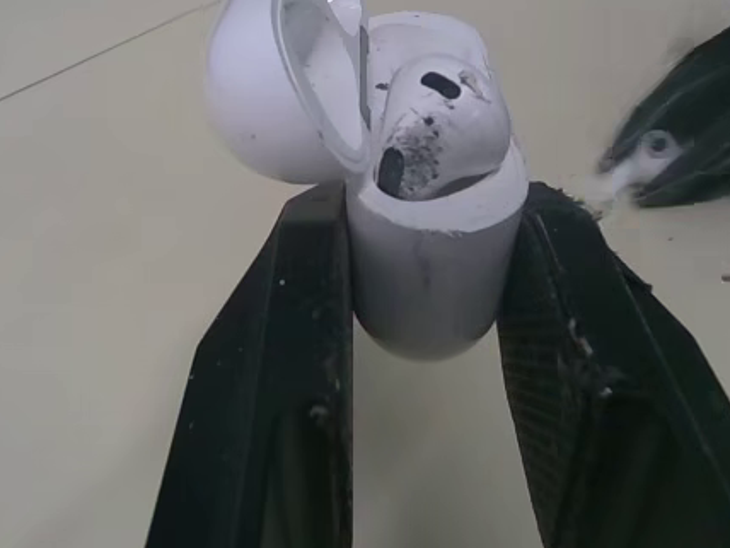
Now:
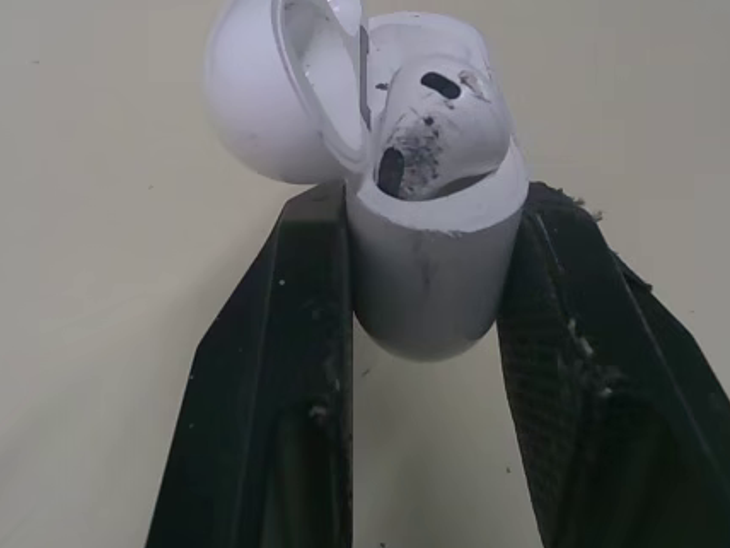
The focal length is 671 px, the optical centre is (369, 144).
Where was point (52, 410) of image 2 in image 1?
hidden
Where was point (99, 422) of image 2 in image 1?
hidden
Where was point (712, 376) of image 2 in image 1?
on the gripper
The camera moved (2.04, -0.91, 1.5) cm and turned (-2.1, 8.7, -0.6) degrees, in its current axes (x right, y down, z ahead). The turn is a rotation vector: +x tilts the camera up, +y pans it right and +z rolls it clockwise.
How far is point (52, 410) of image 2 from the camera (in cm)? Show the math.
Same point in image 1: hidden, so can't triangulate
Depth by eye ≈ 12.3 cm
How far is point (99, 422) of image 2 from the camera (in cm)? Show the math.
Same point in image 1: hidden, so can't triangulate
Depth by eye ≈ 12.2 cm
